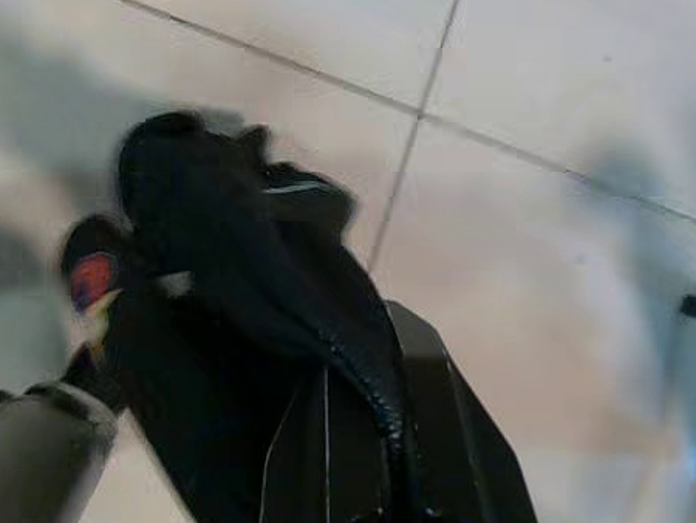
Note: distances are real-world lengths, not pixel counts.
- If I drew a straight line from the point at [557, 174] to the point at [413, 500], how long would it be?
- That's roughly 76.8 centimeters.
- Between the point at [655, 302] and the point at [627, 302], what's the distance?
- Just about 4.1 centimeters.
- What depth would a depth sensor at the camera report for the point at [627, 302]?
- The depth is 83.9 centimeters.
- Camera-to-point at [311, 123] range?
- Depth: 67.1 centimeters.
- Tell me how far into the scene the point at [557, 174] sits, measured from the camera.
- Somewhere near 78.1 centimeters.
